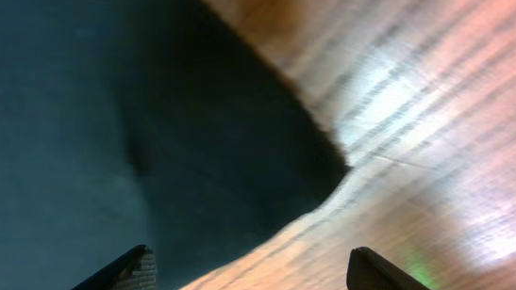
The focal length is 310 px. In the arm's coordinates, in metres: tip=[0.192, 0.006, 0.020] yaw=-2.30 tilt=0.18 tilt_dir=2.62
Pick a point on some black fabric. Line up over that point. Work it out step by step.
Black fabric: at (137, 140)
Spot straight below the gripper: (248, 194)
Offset right in the image ≈ -0.038 m
Offset up in the image ≈ 0.025 m
Image right, in the arm's axes = (cos(yaw), sin(yaw)) = (cos(-2.30), sin(-2.30)) = (-0.666, -0.746)
Image up, in the arm's axes = (-sin(yaw), cos(yaw)) = (0.746, -0.666)
Move = offset right * image right + offset up * image up = -0.038 * (-0.666, -0.746) + 0.025 * (0.746, -0.666) = (0.044, 0.012) m
New position = tip + move = (0.192, 0.006) + (0.044, 0.012) = (0.236, 0.018) m
Length of the move = sqrt(0.044^2 + 0.012^2) = 0.046 m
Lined up before the move (within 0.02 m)? 0.046 >= 0.02, so no
